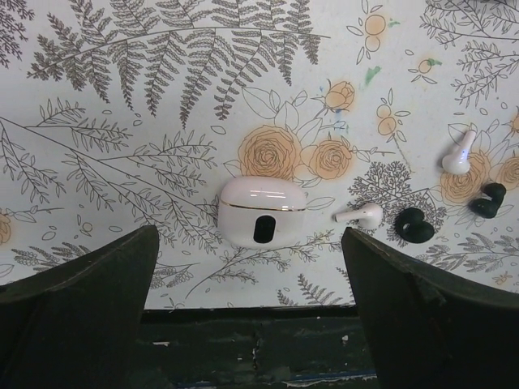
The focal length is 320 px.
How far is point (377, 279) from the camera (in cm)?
11.0
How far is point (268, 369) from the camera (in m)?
0.26
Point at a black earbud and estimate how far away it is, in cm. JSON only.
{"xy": [411, 227], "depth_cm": 22.9}
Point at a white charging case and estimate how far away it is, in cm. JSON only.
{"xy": [262, 208], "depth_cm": 18.6}
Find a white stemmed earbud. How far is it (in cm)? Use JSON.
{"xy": [455, 162], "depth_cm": 21.2}
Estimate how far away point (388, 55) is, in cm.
19.2
